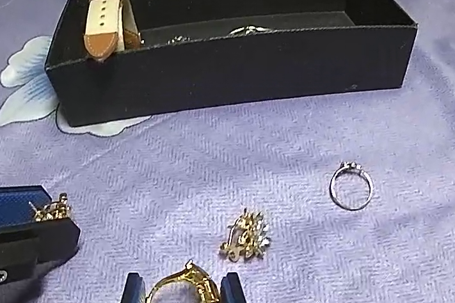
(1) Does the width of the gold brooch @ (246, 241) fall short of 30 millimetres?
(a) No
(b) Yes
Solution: (b)
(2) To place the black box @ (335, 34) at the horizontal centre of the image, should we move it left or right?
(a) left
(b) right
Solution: (a)
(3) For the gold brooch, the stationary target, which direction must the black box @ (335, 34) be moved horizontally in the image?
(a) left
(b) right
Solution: (a)
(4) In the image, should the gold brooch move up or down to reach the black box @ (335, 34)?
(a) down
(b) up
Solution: (b)
